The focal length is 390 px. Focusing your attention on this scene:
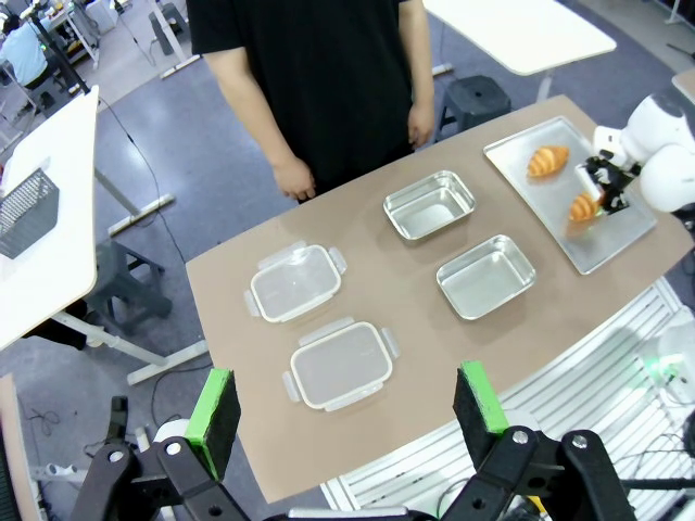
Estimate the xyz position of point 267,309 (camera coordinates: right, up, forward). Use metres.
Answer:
(-0.173, -0.094, 0.840)

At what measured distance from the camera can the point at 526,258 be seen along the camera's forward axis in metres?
0.745

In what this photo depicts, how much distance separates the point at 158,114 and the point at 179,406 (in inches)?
85.63

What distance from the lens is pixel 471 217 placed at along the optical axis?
868 millimetres

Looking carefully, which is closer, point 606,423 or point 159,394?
point 606,423

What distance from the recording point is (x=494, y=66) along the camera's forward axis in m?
2.331

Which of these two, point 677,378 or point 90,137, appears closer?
point 677,378

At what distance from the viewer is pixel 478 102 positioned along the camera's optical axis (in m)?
1.628

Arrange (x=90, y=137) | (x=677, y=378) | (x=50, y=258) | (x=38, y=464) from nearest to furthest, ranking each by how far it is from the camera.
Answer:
(x=677, y=378) → (x=50, y=258) → (x=90, y=137) → (x=38, y=464)

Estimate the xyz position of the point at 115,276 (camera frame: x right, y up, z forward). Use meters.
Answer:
(-1.059, -0.044, 1.588)

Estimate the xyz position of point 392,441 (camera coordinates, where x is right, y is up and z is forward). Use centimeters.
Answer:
(8.5, -33.0, 69.2)

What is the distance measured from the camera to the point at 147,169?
2.380 m

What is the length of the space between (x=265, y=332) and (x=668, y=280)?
1991mm

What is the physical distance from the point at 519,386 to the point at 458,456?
0.212 m

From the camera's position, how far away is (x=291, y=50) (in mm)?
698

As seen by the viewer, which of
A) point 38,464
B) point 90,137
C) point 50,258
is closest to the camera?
point 50,258

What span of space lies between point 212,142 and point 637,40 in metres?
3.679

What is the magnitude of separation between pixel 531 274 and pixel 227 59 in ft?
2.449

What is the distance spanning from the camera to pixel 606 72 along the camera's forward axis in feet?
7.303

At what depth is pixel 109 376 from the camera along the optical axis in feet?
5.974

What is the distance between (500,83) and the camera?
2261 millimetres

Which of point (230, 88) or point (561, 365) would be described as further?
point (561, 365)

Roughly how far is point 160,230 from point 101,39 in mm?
3626
